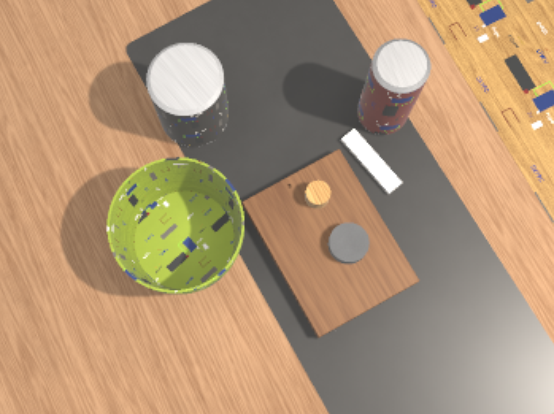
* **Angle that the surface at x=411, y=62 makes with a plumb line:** 90°
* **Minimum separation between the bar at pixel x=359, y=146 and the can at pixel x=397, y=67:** 1.0 centimetres
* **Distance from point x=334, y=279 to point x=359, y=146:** 14.5 centimetres
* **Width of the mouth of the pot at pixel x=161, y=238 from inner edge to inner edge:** 12.5 centimetres
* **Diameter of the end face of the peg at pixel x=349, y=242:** 4.0 centimetres
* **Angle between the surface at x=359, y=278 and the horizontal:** 0°
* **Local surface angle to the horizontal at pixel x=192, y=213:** 0°
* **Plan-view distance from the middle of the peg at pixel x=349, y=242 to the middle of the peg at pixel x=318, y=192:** 5.8 centimetres
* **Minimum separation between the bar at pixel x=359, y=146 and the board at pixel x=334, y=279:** 1.1 centimetres
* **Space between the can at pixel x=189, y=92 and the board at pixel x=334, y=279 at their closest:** 7.6 centimetres
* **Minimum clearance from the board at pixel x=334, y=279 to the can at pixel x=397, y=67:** 3.9 centimetres
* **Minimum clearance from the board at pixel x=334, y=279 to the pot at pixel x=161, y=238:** 1.3 centimetres
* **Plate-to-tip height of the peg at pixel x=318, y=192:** 2.0 centimetres
